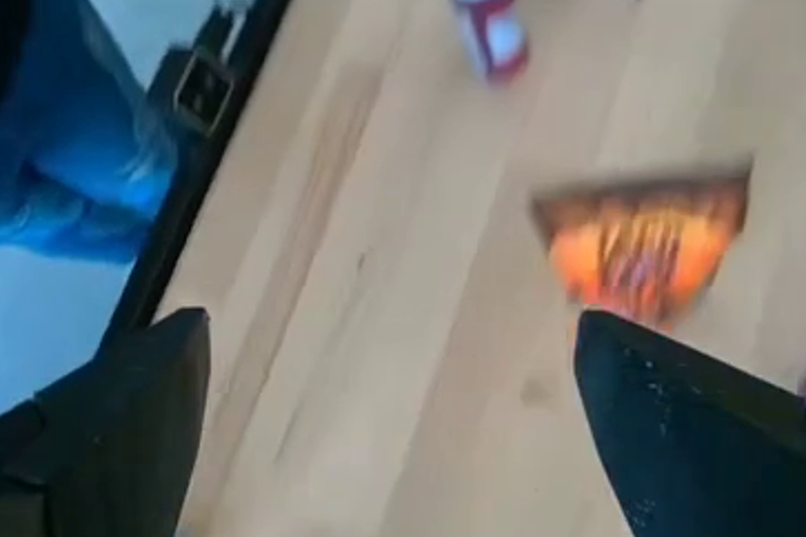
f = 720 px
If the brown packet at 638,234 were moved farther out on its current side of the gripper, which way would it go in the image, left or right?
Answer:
Right
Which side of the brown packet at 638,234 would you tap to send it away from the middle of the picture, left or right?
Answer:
Left
